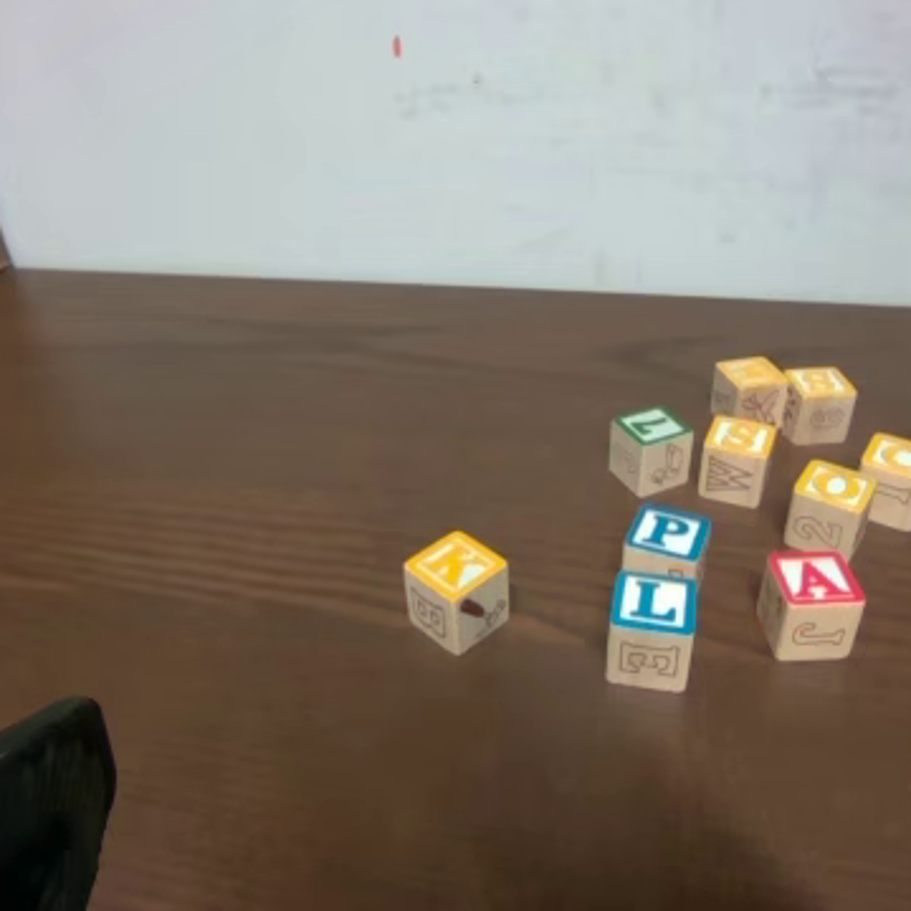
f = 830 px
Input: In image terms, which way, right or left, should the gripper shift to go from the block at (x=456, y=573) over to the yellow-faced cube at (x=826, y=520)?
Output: right
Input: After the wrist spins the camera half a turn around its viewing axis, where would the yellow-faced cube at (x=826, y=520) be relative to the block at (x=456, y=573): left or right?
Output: left
